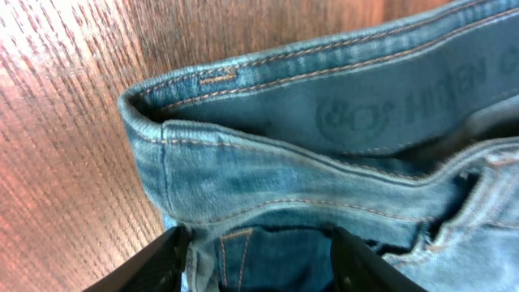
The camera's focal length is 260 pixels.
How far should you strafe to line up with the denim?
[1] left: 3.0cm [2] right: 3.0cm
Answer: [2] right: 3.0cm
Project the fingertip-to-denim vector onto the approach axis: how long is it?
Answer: 1.2cm
